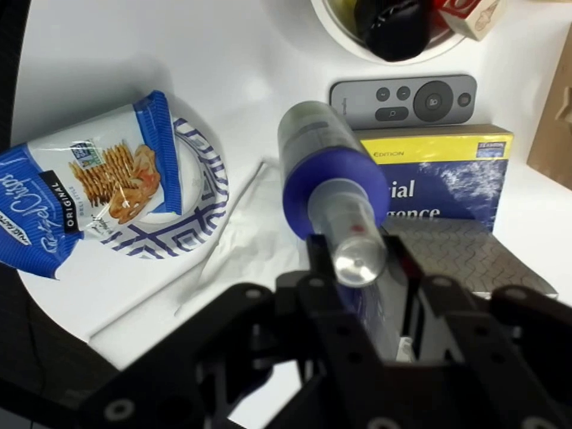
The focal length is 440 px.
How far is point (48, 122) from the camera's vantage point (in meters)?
0.409

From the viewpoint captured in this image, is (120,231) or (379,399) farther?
(120,231)

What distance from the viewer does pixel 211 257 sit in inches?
18.29

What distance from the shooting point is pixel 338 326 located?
99 mm

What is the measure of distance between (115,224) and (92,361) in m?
1.389

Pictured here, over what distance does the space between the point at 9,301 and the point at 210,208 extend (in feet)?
4.378

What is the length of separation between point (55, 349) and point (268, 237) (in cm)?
140.9

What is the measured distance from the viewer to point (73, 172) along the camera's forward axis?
1.151ft

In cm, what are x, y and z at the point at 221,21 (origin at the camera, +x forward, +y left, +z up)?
(37.9, 5.6, 16.8)

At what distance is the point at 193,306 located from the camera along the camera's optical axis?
476 mm

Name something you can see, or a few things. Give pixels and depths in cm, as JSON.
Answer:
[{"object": "grey remote", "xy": [365, 107], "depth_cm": 41.3}, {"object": "pretzel bag", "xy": [85, 185], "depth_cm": 36.6}, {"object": "bottle", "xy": [332, 164], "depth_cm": 19.9}]

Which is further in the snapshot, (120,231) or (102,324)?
(102,324)

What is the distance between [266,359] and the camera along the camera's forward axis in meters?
0.121

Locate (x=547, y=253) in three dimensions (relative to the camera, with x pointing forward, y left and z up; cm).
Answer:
(51.6, -30.3, -4.5)

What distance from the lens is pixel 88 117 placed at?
0.408 meters

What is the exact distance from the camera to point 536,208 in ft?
1.600

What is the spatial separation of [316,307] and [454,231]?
12.59 inches

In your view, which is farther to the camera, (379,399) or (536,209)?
(536,209)
